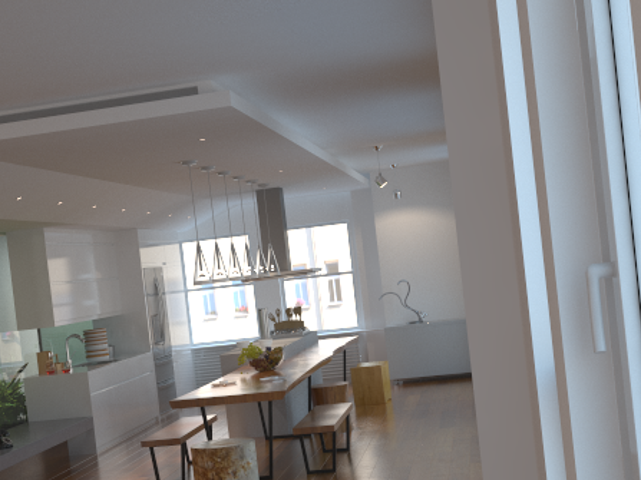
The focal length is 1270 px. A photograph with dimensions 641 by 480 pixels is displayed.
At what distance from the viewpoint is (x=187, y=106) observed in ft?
23.6

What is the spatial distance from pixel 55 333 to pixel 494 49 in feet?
36.5

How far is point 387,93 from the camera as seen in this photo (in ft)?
29.4

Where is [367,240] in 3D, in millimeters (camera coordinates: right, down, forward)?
(612, 6, 16958)

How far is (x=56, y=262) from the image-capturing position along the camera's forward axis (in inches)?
495

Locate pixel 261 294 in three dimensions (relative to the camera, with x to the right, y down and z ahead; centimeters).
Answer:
(-80, 74, 1720)

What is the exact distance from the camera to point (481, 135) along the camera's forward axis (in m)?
3.07

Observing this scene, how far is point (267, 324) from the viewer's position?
14159mm

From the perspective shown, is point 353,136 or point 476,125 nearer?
point 476,125

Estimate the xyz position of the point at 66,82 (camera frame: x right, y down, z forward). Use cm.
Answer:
(-136, -85, 676)

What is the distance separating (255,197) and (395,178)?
6.11 feet

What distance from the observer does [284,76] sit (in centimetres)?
757

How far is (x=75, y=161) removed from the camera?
356 inches

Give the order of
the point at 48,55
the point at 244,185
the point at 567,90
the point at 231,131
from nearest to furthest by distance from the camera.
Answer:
the point at 567,90, the point at 48,55, the point at 231,131, the point at 244,185

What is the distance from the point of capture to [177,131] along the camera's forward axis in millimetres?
8029

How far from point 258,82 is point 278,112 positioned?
155cm

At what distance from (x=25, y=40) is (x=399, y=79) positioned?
3307 mm

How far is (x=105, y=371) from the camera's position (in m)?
12.8

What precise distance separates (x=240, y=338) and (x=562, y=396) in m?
15.8

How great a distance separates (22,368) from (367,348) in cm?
582

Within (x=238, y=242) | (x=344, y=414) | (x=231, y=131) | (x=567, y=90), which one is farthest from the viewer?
(x=238, y=242)

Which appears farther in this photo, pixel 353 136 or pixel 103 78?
pixel 353 136

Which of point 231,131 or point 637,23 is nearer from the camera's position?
point 637,23
